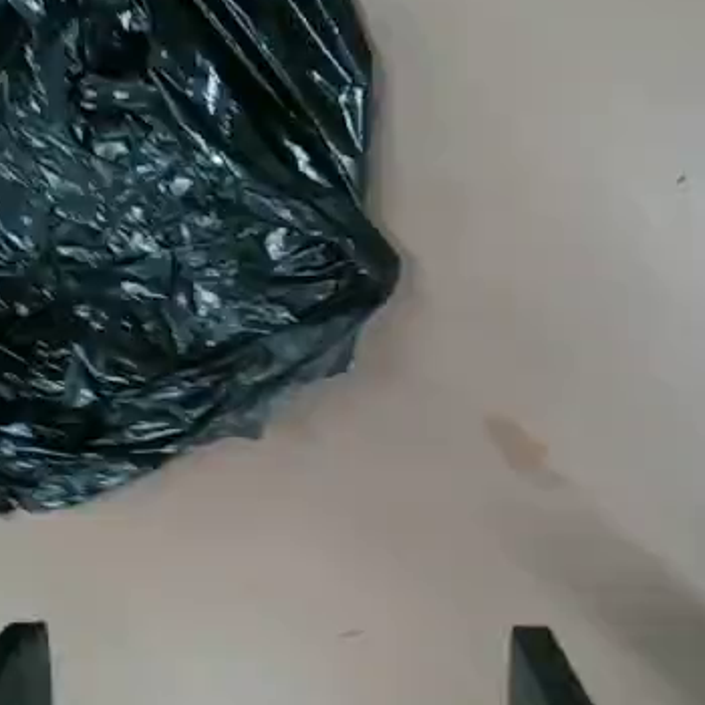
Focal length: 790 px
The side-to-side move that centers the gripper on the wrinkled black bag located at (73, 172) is 147 millimeters left.
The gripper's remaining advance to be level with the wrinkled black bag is 323 millimeters.
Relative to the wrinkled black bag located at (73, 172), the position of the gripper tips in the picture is lower.
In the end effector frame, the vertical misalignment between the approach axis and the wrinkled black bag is 136 millimeters up.
